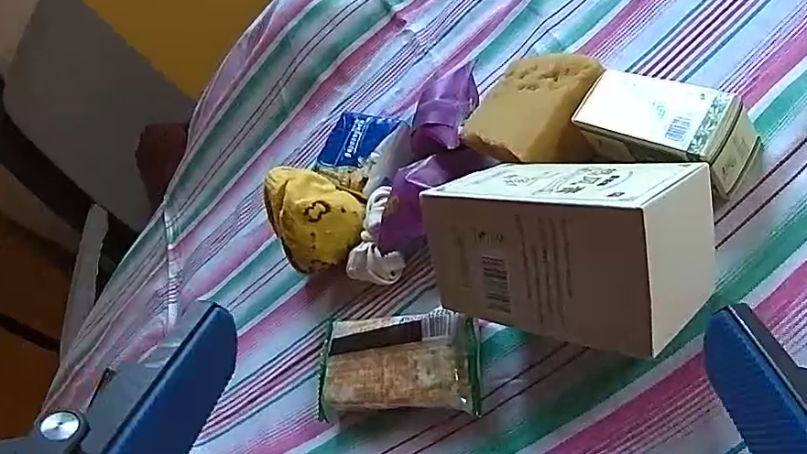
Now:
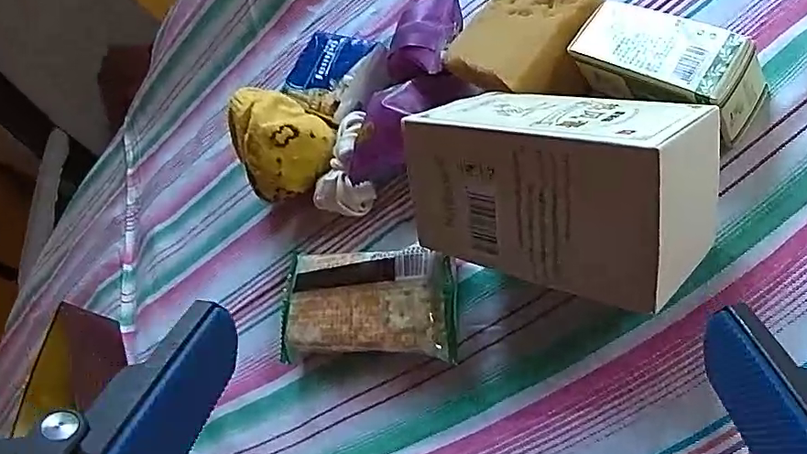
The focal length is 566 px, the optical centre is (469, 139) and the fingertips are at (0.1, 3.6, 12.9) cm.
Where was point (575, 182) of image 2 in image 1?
[572, 243]
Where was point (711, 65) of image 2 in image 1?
[700, 125]
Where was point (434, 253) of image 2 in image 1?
[457, 314]
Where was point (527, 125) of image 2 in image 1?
[529, 194]
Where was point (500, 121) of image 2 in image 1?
[507, 191]
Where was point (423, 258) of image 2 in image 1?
[447, 320]
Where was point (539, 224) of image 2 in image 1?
[545, 283]
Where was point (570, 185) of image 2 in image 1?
[568, 246]
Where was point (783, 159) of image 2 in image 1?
[777, 206]
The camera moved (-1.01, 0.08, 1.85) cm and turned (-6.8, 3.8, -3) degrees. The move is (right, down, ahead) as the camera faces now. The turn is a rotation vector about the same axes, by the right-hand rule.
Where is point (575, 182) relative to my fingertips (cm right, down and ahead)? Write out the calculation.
Match in image 1: (572, 243)
Lens distortion: small
With the camera's turn undone = (572, 243) rotated by (6.8, -3.8, 3) degrees = (529, 178)
Disparity in x = 529 − 575 = -46 px
Pixels from centre = 529 − 469 = 60 px
Depth = (focal length × move right − pixels from centre × move ahead) ÷ disparity = (566 × (-1.01) − 60 × 1.85) ÷ (-46) = (-571.66 − 111) ÷ (-46) = -682.66 ÷ (-46) = 14.8 cm
Right of the camera = (x − centre x) × depth ÷ focal length = (575 − 469) × 14.8 ÷ 566 = 2.8 cm
Down from the camera = (y − centre y) × depth ÷ focal length = (182 − 139) × 14.8 ÷ 566 = 1.1 cm
From the fingertips = (right, down, depth) − fingertips = (2.8, 1.1, 14.8) − (0.1, 3.6, 12.9) = (2.7, -2.5, 1.9) cm
Between the fingers? no
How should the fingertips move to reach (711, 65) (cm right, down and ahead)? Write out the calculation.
Match in image 1: (700, 125)
Lens distortion: large, but it mostly cancels out here
With the camera's turn undone = (700, 125) rotated by (6.8, -3.8, 3) degrees = (661, 69)
Disparity in x = 661 − 711 = -50 px
Pixels from centre = 661 − 469 = 192 px
Depth = (focal length × move right − pixels from centre × move ahead) ÷ disparity = (566 × (-1.01) − 192 × 1.85) ÷ (-50) = (-571.66 − 355.2) ÷ (-50) = -926.86 ÷ (-50) = 18.5 cm
Right of the camera ≈ 8.5 cm
Down from the camera ≈ -2.6 cm
From the fingertips = (right, down, depth) − fingertips = (8.5, -2.6, 18.5) − (0.1, 3.6, 12.9) = (8.4, -6.2, 5.6) cm
Between the fingers? no
